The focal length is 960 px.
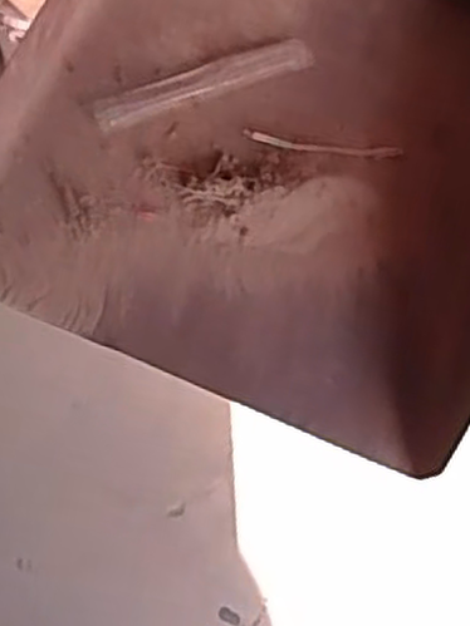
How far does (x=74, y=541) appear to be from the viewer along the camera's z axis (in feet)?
3.46

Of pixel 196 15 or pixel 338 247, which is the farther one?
pixel 196 15

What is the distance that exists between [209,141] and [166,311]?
10.4 centimetres

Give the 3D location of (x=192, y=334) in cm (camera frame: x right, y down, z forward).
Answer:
(-2.1, 1.0, 46.3)

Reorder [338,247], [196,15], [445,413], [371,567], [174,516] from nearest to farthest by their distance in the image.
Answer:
[445,413] < [338,247] < [196,15] < [174,516] < [371,567]

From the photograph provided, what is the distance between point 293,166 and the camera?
0.51 meters

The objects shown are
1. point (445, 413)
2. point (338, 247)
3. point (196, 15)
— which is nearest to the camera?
point (445, 413)

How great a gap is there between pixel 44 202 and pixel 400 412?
0.661ft

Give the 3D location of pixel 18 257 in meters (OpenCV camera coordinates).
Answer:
(-0.105, -0.027, 0.457)

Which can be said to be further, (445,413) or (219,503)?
(219,503)

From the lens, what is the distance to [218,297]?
18.71 inches

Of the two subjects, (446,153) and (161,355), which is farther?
(446,153)

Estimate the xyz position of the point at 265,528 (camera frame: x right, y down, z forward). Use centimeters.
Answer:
(4.7, 33.7, 150.9)

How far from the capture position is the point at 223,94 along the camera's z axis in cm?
52.6

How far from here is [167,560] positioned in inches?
42.56

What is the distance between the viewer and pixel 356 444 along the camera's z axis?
46.1 cm

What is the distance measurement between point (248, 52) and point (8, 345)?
65.3 centimetres

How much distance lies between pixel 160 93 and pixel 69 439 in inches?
25.39

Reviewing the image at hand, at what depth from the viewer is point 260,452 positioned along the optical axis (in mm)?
1527

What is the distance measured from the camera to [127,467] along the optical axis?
109.1cm

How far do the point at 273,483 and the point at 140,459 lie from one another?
0.47m

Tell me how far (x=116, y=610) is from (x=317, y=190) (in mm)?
701

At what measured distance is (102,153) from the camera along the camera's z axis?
496 millimetres
